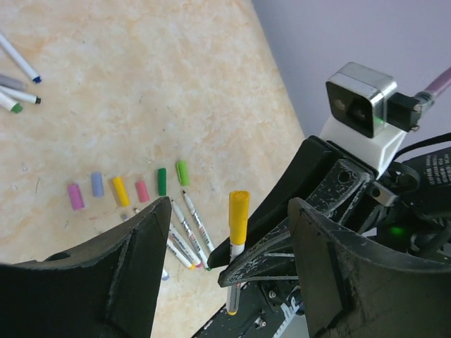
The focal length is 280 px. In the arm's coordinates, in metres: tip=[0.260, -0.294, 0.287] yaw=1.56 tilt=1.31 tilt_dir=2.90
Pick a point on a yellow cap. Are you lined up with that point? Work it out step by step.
Yellow cap: at (238, 198)
Spot straight below the gripper: (95, 242)
Offset right in the image ≈ 0.011 m
Offset up in the image ≈ 0.006 m
Image right, in the arm's axes = (cos(yaw), sin(yaw)) = (cos(1.56), sin(1.56)) = (0.011, 1.000)
Image up, in the arm's axes = (-sin(yaw), cos(yaw)) = (-1.000, 0.011)
Move = offset right · image right + offset up · image up = 0.011 · (0.011, 1.000) + 0.006 · (-1.000, 0.011) = (-0.006, 0.011) m
Goal = tip + move = (0.260, -0.294) + (-0.006, 0.011) = (0.254, -0.283) m
Distance to move = √((-0.006)² + 0.011²) = 0.013 m
Lined up (within 0.02 m)? 0.013 < 0.02, so yes
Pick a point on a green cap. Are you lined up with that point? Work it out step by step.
Green cap: at (182, 170)
Spot straight below the gripper: (95, 242)
Offset right in the image ≈ 0.112 m
Offset up in the image ≈ 0.119 m
Image right, in the arm's axes = (cos(yaw), sin(yaw)) = (cos(1.56), sin(1.56)) = (0.011, 1.000)
Image up, in the arm's axes = (-sin(yaw), cos(yaw)) = (-1.000, 0.011)
Move = offset right · image right + offset up · image up = 0.112 · (0.011, 1.000) + 0.119 · (-1.000, 0.011) = (-0.118, 0.113) m
Goal = tip + move = (0.260, -0.294) + (-0.118, 0.113) = (0.142, -0.181) m
Distance to move = √((-0.118)² + 0.113²) = 0.163 m
Lined up (within 0.02 m)? 0.163 ≥ 0.02, so no
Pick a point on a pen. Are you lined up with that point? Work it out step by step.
Pen: at (202, 230)
Spot straight below the gripper: (95, 242)
Offset right in the image ≈ 0.161 m
Offset up in the image ≈ 0.029 m
Image right, in the arm's axes = (cos(yaw), sin(yaw)) = (cos(1.56), sin(1.56)) = (0.011, 1.000)
Image up, in the arm's axes = (-sin(yaw), cos(yaw)) = (-1.000, 0.011)
Move = offset right · image right + offset up · image up = 0.161 · (0.011, 1.000) + 0.029 · (-1.000, 0.011) = (-0.027, 0.161) m
Goal = tip + move = (0.260, -0.294) + (-0.027, 0.161) = (0.233, -0.133) m
Distance to move = √((-0.027)² + 0.161²) = 0.163 m
Lined up (within 0.02 m)? 0.163 ≥ 0.02, so no
